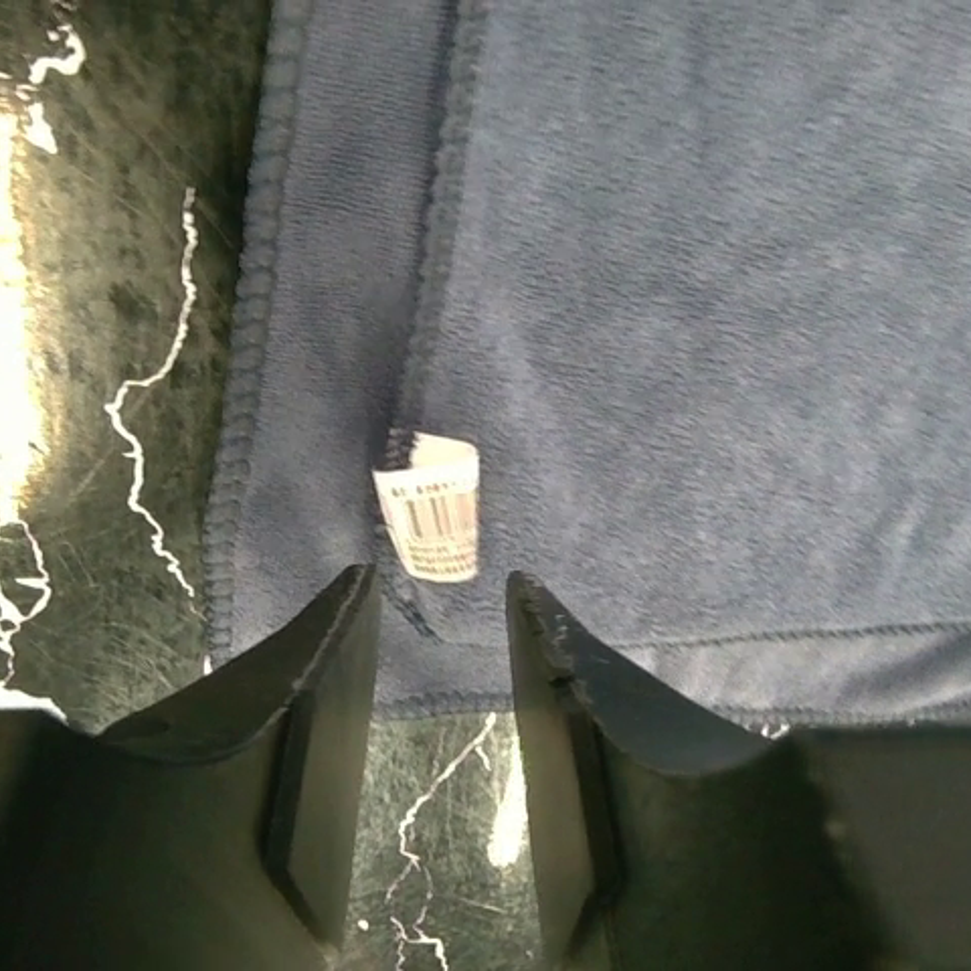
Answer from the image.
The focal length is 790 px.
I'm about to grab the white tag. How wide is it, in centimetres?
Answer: I'd estimate 1.9 centimetres.
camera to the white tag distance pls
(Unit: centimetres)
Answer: 14.8 centimetres from the camera.
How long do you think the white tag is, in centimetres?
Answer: Estimated 2.8 centimetres.
